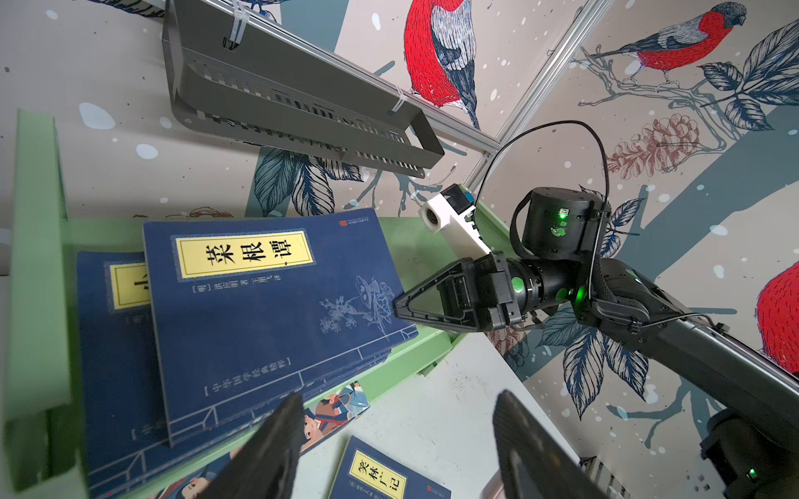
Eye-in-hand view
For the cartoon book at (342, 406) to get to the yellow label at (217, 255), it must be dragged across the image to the left.
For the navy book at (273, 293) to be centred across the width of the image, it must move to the right.
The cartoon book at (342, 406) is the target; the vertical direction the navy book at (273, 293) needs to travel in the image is down.
